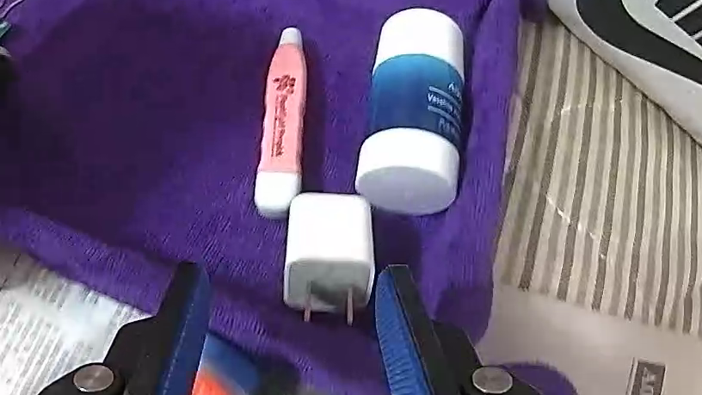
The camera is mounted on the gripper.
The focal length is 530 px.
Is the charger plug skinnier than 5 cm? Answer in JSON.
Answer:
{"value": true}
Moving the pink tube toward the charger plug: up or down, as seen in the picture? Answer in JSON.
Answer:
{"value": "down"}
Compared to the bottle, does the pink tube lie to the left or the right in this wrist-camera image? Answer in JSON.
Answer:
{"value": "left"}
